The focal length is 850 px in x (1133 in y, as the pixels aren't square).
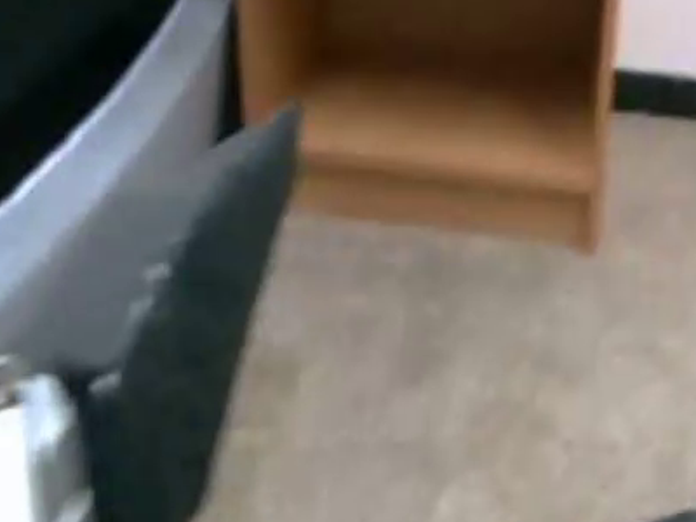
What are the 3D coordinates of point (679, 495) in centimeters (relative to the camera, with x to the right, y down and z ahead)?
(26.9, 14.5, 66.8)

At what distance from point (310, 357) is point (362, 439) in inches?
4.01

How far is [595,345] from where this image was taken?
80.5cm

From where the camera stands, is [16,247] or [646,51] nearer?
[16,247]

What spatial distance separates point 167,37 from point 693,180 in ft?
2.088

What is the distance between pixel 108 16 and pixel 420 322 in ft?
1.135

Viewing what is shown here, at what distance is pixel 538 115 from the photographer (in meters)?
1.007

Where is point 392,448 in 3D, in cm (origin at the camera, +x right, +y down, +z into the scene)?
(4.0, 11.5, 72.2)

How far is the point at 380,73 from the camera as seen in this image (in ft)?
3.595

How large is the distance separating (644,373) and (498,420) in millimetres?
152

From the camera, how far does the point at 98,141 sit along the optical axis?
694 millimetres

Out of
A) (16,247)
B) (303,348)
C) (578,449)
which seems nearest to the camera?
(16,247)

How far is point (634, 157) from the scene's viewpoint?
107.1cm

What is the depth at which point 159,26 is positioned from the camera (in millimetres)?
835

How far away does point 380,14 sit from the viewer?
1.181 m

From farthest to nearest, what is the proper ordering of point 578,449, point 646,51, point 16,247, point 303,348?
point 646,51, point 303,348, point 578,449, point 16,247

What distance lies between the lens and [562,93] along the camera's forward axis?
1055 millimetres

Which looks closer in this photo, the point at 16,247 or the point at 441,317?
the point at 16,247

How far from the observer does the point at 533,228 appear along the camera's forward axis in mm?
938

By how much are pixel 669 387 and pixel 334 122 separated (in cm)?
44.6

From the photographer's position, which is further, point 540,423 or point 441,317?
point 441,317

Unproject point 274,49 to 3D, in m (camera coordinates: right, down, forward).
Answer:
(-0.079, -0.179, 0.977)

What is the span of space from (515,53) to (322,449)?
59.0 cm
